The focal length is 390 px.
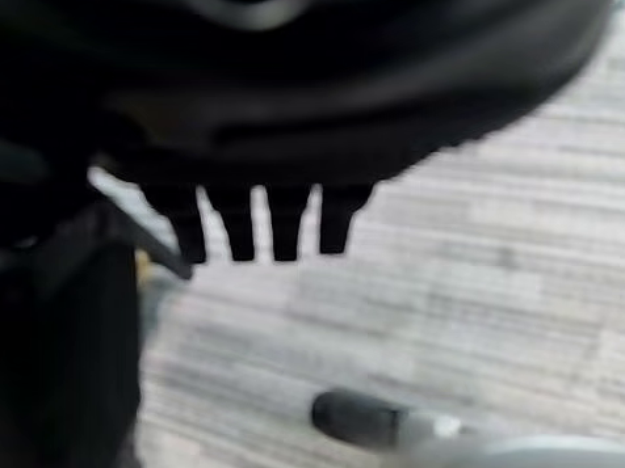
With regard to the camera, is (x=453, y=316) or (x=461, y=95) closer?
(x=461, y=95)

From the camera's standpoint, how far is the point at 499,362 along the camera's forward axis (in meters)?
0.517

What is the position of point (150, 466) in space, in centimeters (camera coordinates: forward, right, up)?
(53.2, -23.3, -33.4)

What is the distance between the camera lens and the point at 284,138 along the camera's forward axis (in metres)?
0.085

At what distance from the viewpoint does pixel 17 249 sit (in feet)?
0.220

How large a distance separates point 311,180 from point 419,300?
49.0cm

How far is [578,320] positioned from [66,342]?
598 mm

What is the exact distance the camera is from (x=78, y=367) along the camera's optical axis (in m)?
0.078

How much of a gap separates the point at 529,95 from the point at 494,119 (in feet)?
0.033

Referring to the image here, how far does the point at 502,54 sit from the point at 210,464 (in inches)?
23.41

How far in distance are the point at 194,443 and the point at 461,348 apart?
392mm

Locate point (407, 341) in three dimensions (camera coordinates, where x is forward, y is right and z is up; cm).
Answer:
(54.4, 12.9, -14.8)

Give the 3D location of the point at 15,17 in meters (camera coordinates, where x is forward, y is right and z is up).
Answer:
(0.061, -0.047, 0.034)

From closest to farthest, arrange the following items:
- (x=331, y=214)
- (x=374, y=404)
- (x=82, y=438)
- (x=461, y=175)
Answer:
(x=82, y=438) → (x=331, y=214) → (x=374, y=404) → (x=461, y=175)

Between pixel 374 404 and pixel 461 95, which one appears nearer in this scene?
pixel 461 95

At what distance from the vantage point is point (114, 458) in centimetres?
9.8

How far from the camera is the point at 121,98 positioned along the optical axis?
69 millimetres

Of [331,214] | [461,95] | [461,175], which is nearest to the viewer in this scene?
[461,95]

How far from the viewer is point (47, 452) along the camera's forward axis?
96mm

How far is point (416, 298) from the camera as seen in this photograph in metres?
0.565

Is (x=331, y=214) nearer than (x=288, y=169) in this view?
No

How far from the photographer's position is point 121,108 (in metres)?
0.070

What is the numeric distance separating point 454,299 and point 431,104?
504mm
